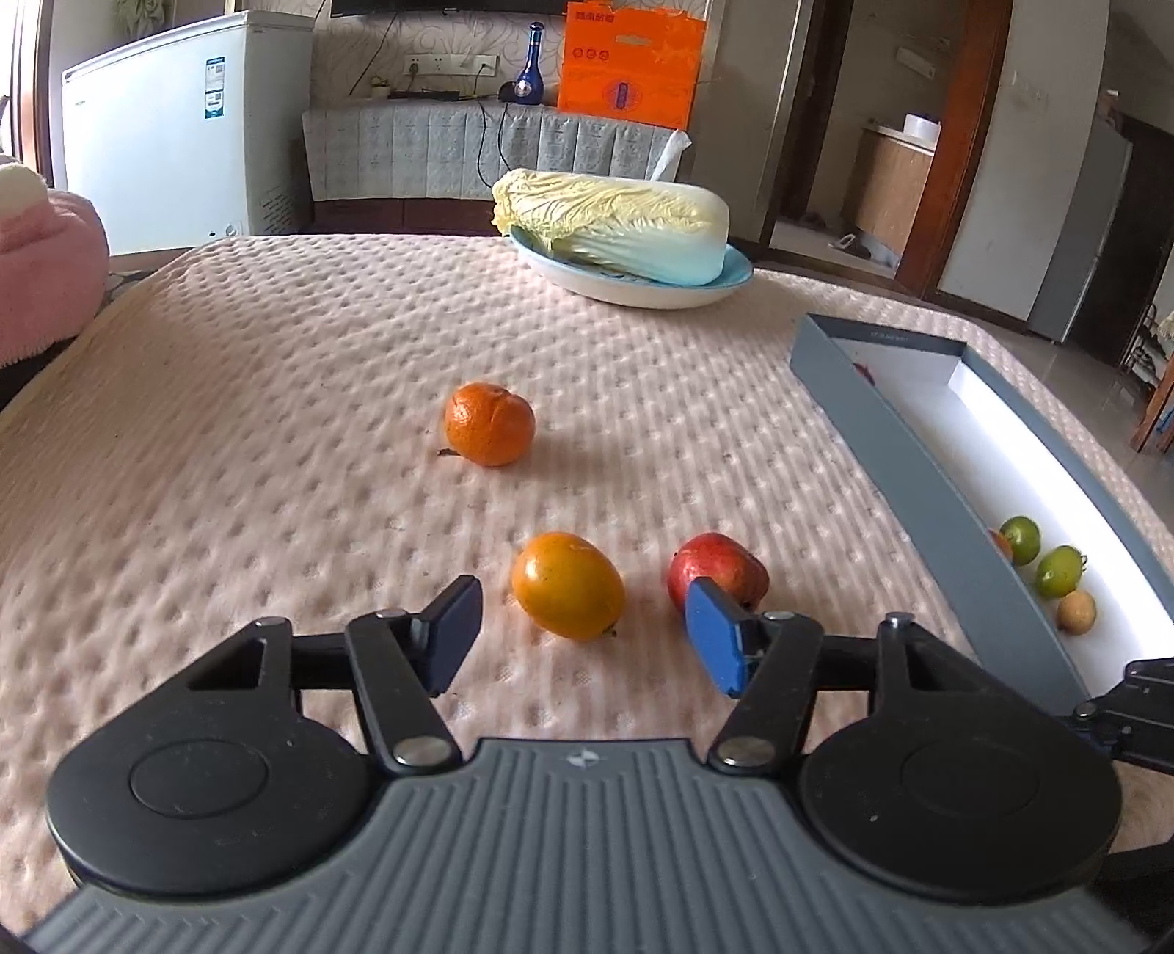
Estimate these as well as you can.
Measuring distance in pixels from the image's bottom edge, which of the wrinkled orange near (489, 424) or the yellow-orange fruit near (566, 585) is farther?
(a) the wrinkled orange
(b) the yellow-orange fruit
(a)
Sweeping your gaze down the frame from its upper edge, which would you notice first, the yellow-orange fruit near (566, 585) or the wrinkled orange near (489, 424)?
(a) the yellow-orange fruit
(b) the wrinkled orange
(b)
